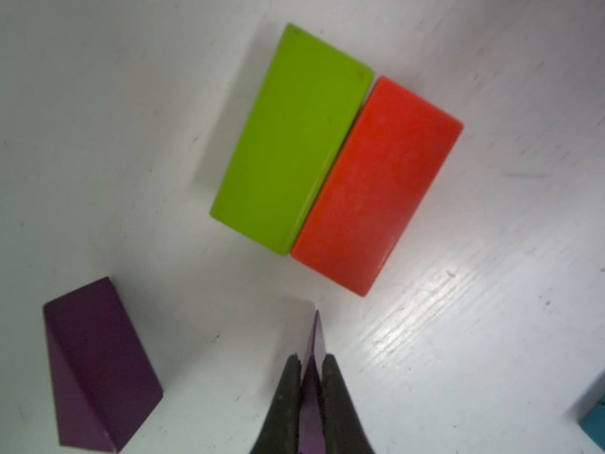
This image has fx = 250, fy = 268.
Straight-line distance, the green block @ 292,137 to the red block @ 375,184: 1.1 inches.
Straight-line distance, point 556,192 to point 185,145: 6.0 inches.
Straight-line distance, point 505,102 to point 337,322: 4.3 inches.
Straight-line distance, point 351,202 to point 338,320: 2.4 inches.
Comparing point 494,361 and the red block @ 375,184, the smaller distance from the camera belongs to the red block @ 375,184.
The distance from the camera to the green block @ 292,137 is 3.1 inches.
